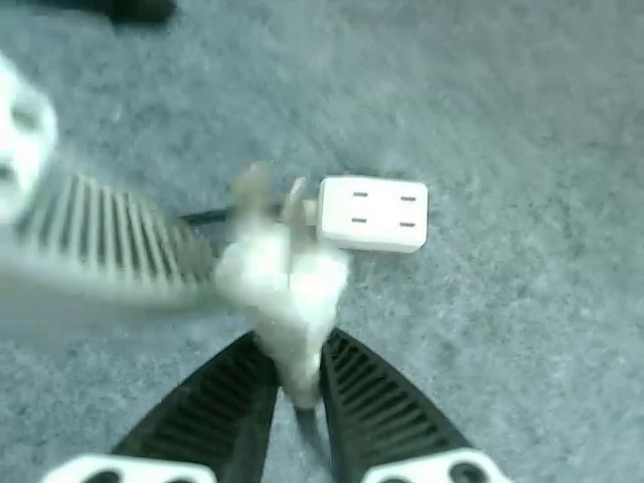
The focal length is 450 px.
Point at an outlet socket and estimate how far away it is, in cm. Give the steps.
Position in the image: (373, 214)
Edge pixels: (363, 250), (368, 178)
Size in pixels = sqrt((368 - 363)^2 + (250 - 178)^2) = 72 px
True size ≈ 3.2 cm
Distance = focal length * true size / size in pixels = 450 * 3.2 / 72 = 20.0 cm
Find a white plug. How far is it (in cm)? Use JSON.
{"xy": [287, 278], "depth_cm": 10.2}
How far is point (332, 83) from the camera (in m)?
0.23
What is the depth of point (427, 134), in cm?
23.0
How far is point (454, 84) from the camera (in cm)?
23.9
